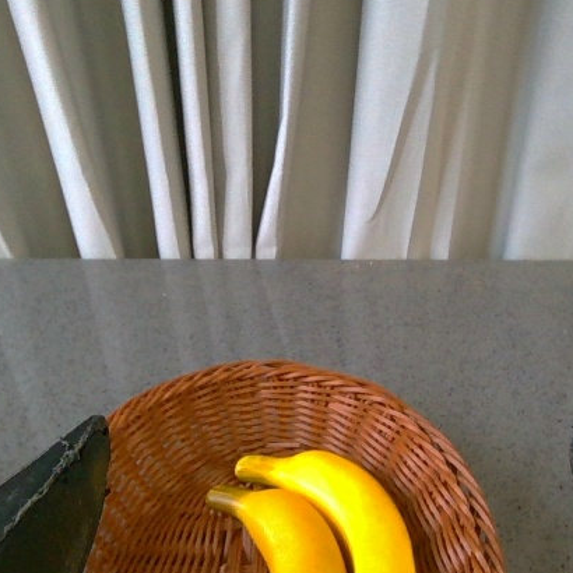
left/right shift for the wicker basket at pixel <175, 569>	7.6 centimetres to the left
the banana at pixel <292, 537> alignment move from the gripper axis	1.0 centimetres to the left / 17.7 centimetres down
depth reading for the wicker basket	31.2 centimetres
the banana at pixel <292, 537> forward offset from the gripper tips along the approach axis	11.4 centimetres
